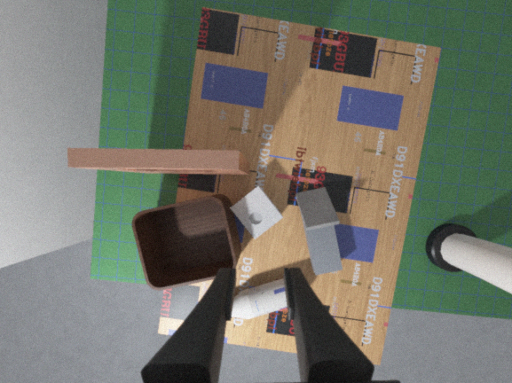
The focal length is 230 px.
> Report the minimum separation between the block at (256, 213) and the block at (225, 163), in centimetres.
Approx. 2.7 centimetres
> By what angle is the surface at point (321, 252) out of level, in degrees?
Approx. 0 deg
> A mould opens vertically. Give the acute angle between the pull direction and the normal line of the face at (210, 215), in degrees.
Approx. 0 deg
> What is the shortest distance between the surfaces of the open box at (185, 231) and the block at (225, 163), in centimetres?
Approx. 3.7 centimetres
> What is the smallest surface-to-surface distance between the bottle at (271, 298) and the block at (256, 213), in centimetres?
Approx. 9.0 centimetres
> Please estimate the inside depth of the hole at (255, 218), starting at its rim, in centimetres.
Approx. 0.5 centimetres
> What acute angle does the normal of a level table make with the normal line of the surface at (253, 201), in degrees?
Approx. 0 deg
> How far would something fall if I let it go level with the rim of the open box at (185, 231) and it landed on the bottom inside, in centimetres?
Approx. 7.2 centimetres
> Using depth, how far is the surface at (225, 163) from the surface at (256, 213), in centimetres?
Approx. 16.0 centimetres
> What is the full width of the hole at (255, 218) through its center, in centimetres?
Approx. 2.2 centimetres
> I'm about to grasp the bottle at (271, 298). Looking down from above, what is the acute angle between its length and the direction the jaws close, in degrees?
Approx. 18 deg
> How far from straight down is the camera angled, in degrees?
Approx. 3 deg
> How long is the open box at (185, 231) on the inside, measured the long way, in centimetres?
Approx. 13.9 centimetres
